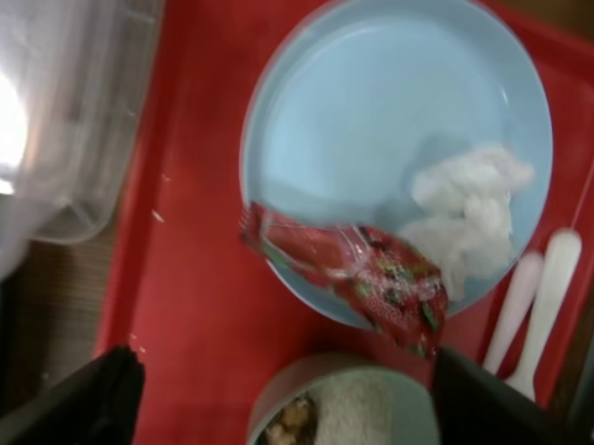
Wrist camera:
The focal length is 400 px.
[request] What's the depth to the blue plate at <394, 72>? Use cm. Just the number.
[reply] 22.5
[request] how far is the red wrapper at <350, 258> from the blue plate at <394, 72> in real life
Use cm. Just the number.
[reply] 10.8
[request] How far does the red wrapper at <350, 258> extend at its longest? Use cm. Just the number.
[reply] 10.9
[request] How far away from the viewer does the red wrapper at <350, 258> sit? Use cm. Just the number.
[reply] 20.7
